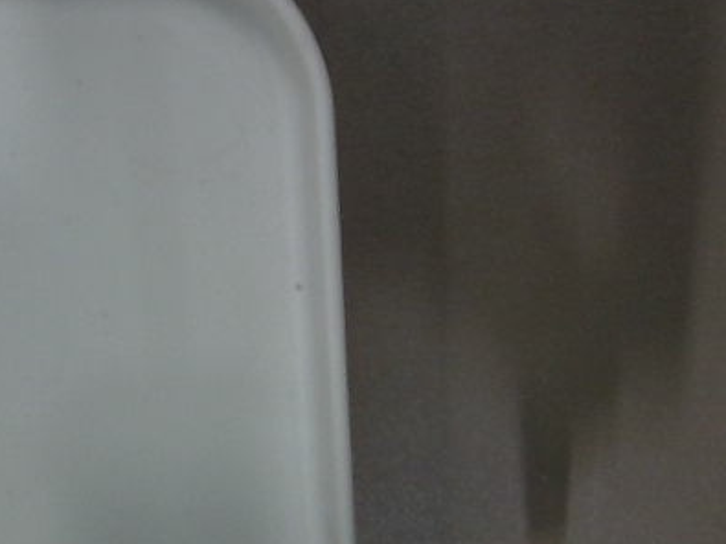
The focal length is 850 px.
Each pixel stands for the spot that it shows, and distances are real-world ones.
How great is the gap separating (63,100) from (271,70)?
0.125ft

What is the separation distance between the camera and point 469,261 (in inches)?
6.45

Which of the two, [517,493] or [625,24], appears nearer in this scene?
[625,24]

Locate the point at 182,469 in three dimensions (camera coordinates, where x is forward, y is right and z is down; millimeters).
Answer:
(169, -35, 39)

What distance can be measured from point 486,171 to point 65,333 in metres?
0.085

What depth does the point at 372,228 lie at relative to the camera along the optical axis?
0.527 ft

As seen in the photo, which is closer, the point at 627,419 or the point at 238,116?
the point at 238,116

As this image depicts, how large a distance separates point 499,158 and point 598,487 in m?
0.070

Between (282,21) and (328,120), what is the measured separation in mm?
20

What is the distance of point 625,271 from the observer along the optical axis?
0.167 meters

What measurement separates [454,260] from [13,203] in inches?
3.27

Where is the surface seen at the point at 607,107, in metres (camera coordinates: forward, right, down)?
(0.159, 0.045, -0.031)

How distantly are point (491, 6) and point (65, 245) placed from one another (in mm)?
90

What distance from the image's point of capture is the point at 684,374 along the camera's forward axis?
17.3 cm

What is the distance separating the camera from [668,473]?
177mm

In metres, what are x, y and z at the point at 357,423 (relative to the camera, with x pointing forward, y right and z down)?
(0.170, -0.001, 0.030)

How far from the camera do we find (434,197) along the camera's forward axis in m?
0.160

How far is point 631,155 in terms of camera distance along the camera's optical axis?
16.1 centimetres

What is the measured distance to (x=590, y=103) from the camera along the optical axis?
0.158m

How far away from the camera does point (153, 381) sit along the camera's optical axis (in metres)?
0.164
